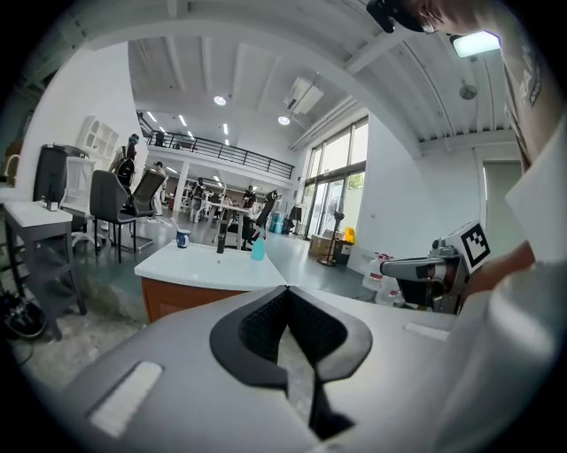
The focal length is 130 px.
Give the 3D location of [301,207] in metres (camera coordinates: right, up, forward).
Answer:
(0.710, 0.747, 5.600)

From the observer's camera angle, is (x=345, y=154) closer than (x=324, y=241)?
No

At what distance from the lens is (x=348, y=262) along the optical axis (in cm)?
273.5

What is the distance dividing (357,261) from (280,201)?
5.360 metres

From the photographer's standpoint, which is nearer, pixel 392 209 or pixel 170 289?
pixel 170 289

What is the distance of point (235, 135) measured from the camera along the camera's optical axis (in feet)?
19.697

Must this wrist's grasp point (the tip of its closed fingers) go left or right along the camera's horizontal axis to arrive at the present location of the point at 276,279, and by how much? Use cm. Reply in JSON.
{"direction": "left", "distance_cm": 4.4}

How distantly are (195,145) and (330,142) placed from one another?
6058mm

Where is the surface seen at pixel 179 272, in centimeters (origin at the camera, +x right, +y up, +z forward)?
(-38.6, -17.6, 40.2)

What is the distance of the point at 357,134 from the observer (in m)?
3.497

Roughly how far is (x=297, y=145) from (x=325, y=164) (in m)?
2.122

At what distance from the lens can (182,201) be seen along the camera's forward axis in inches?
204.37

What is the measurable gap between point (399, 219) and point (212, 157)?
22.254 ft

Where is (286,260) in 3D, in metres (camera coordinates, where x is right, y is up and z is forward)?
(0.031, -0.642, 2.363)

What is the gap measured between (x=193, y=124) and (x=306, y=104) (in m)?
6.170

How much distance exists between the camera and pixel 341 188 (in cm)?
394.6

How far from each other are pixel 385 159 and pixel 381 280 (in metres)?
2.434

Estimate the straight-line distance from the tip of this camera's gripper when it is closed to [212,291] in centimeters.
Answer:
43.1

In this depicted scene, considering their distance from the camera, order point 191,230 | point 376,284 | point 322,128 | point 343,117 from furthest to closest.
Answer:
point 322,128, point 343,117, point 191,230, point 376,284

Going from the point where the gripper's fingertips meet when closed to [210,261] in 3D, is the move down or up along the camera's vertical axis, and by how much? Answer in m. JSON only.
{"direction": "down", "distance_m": 0.121}

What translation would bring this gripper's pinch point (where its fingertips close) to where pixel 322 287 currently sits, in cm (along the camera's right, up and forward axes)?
(47.6, -73.9, 147.1)

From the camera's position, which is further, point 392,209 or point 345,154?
point 345,154

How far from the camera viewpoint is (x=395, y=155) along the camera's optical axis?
6.809 ft

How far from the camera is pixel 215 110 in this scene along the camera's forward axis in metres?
4.858

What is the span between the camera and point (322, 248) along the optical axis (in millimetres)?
3134

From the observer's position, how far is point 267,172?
611.9 centimetres

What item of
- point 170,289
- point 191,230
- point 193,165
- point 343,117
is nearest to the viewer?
point 170,289
